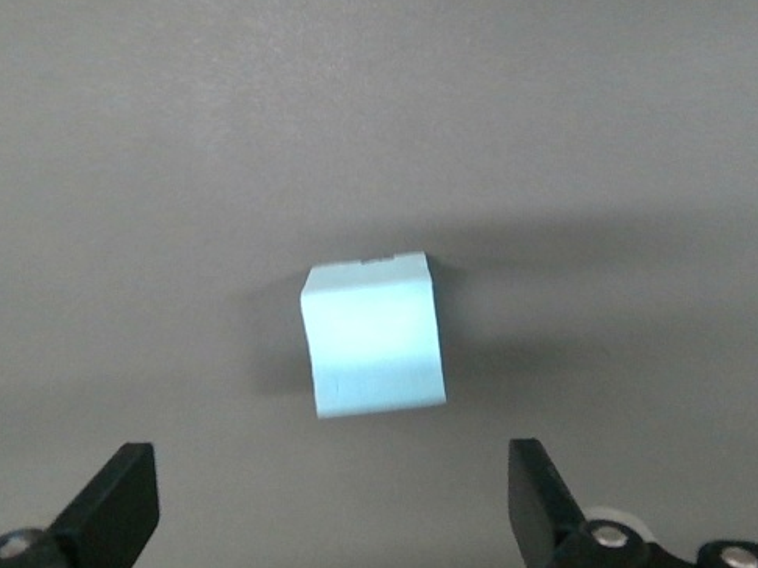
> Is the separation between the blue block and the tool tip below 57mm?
no
